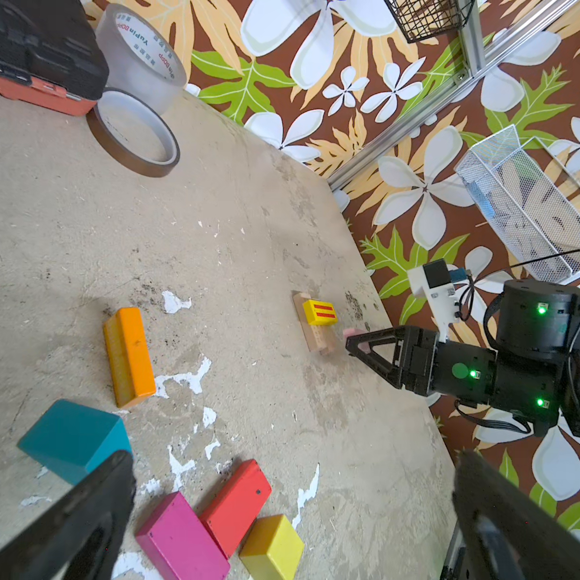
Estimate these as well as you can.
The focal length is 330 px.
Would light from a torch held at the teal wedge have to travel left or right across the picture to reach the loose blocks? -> right
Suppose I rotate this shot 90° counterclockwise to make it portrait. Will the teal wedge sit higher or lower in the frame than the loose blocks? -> lower
